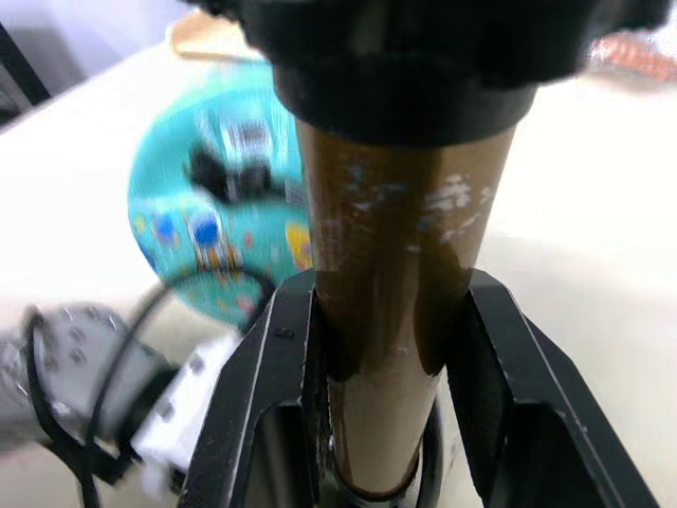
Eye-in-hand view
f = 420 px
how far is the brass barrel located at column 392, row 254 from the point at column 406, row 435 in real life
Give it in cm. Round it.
6 cm
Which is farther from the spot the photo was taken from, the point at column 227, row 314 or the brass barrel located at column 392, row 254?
The point at column 227, row 314
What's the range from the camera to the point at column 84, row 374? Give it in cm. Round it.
19 cm
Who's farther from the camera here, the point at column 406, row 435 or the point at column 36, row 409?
The point at column 36, row 409
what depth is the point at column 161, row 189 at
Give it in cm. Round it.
22 cm
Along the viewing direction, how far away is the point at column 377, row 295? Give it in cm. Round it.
6 cm
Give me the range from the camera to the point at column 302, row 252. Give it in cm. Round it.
19 cm
